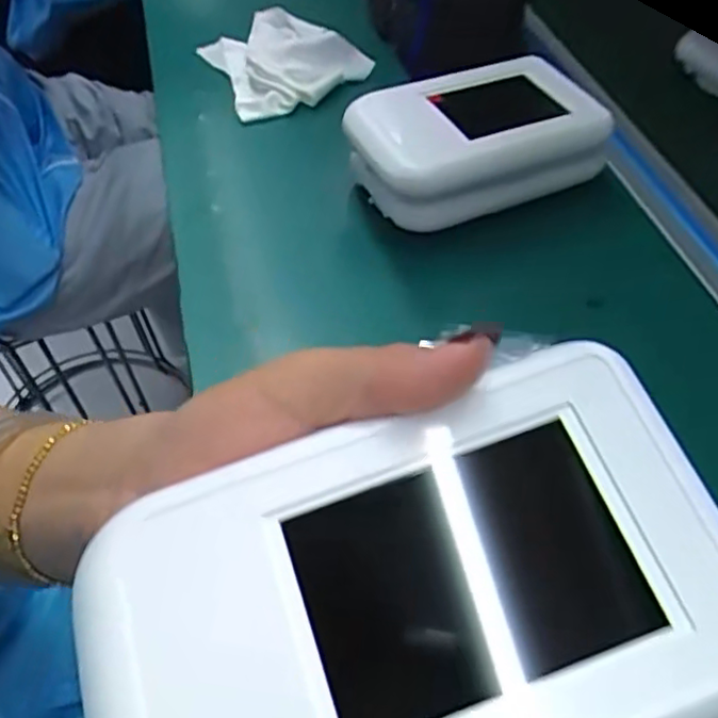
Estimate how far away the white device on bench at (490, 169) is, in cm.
42.8
